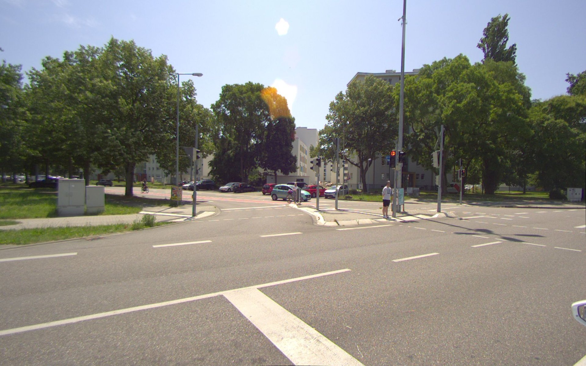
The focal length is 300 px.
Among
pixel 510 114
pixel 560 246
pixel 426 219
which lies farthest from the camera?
pixel 510 114

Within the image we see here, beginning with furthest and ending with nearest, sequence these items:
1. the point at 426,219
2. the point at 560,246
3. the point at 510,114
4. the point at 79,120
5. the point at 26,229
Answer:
the point at 510,114
the point at 79,120
the point at 426,219
the point at 26,229
the point at 560,246

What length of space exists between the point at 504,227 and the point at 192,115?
20813 mm

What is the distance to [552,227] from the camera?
35.7ft

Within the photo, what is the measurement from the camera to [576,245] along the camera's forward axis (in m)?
7.60

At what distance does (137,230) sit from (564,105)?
4236 cm

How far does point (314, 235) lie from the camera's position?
8.92 m

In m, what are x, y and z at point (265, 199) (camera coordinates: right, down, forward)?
(-2.58, 1.20, 26.10)

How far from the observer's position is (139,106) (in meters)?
20.8

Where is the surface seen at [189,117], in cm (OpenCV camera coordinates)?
(-808, -500, 2301)

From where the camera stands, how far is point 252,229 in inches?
379

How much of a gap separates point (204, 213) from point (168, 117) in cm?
1311

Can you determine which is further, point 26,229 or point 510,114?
point 510,114

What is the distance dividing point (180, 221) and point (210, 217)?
1.83 metres

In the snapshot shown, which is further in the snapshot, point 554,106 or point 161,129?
point 554,106

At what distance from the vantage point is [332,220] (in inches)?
460

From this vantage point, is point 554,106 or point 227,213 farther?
point 554,106

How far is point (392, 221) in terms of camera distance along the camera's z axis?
12.4 m

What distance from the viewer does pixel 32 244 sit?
7.07m

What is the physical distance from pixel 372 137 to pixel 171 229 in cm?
3736

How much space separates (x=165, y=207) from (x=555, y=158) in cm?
3999

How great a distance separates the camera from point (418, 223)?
11643 mm

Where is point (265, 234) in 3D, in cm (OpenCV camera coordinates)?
(-88, 139, 879)
